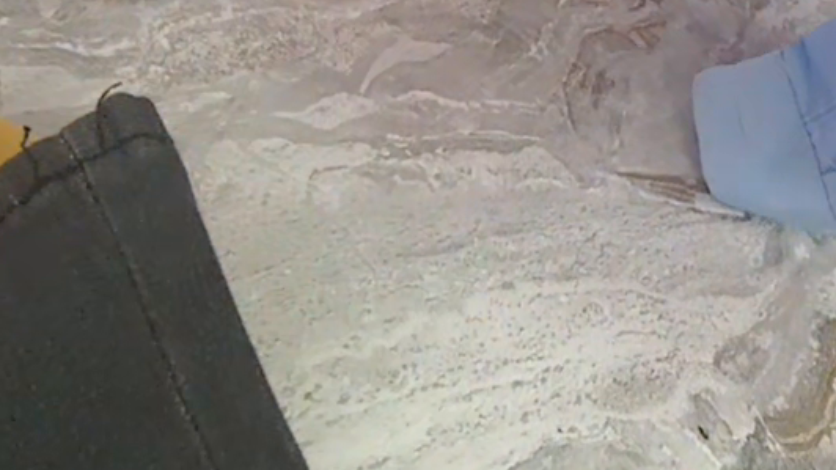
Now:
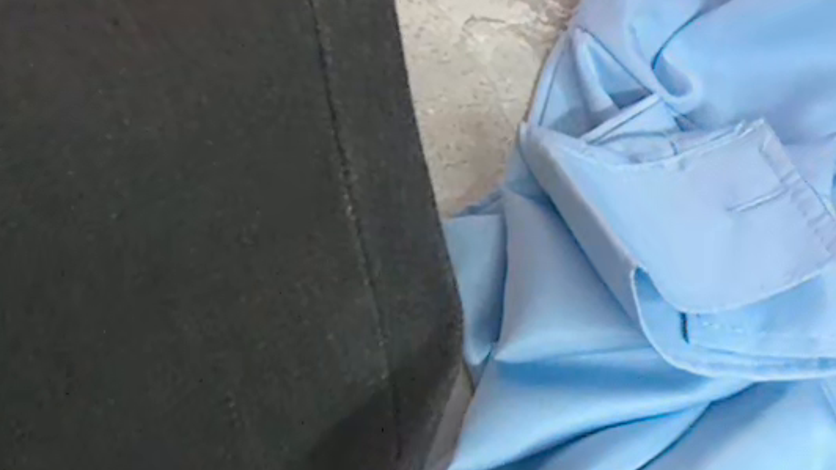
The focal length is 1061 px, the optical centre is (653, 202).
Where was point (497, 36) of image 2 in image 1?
[342, 182]
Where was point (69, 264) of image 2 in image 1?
out of view
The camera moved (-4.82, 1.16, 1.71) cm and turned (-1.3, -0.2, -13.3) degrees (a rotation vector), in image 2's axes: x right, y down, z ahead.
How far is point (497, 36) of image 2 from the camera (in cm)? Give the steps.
In image 1: (342, 182)
Lens distortion: small, but non-square pixels can throw off triangulation
Depth by eye ≈ 34.2 cm
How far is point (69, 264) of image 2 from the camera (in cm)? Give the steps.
In image 1: out of view, so can't triangulate
Depth by eye ≈ 19.1 cm
